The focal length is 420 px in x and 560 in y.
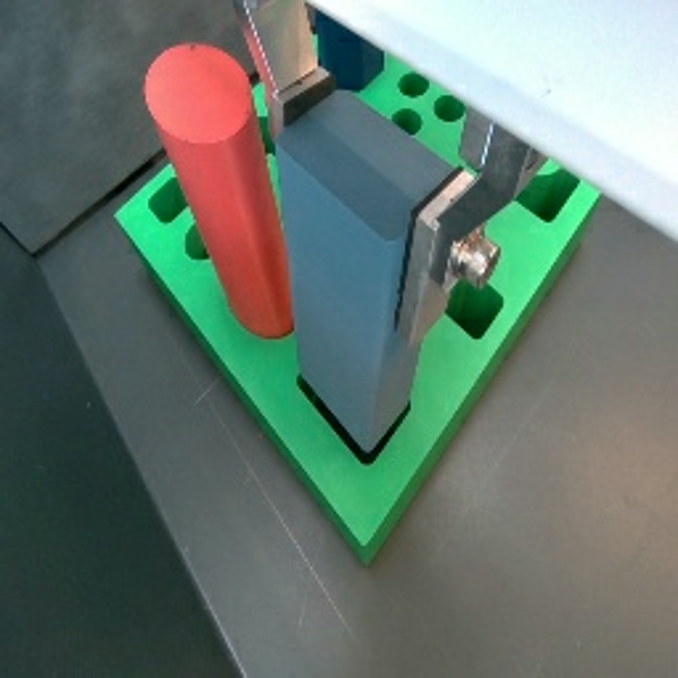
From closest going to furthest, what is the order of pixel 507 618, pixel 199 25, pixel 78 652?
pixel 78 652
pixel 507 618
pixel 199 25

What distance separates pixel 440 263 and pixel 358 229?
25 millimetres

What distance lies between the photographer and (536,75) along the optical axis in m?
0.065

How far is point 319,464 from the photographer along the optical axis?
0.201 metres

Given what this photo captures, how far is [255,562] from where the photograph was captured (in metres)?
0.232

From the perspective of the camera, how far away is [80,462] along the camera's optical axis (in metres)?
0.222

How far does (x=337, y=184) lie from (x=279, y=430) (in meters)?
0.112

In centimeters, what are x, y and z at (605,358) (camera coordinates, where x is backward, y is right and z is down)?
(-25.9, 17.3, 0.8)

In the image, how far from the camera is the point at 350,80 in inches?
11.81

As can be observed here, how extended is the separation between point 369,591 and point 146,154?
32.2 cm

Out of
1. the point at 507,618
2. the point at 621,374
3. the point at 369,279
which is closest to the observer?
the point at 369,279

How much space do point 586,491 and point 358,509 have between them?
0.448 feet

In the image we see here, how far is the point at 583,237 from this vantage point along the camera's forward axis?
296 mm

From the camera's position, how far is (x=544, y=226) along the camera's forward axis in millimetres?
241

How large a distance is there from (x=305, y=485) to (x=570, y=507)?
14.8 centimetres

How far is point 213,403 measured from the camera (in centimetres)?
27.3

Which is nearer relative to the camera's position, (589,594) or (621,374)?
(589,594)

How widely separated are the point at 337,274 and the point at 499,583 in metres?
0.160

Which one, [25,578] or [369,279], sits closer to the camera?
[369,279]

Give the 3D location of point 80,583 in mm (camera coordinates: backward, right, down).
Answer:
(-172, -105, 76)

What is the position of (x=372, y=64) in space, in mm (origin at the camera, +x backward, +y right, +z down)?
(-298, 30, -150)

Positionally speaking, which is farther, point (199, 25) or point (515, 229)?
point (199, 25)

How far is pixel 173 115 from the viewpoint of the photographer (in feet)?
0.496
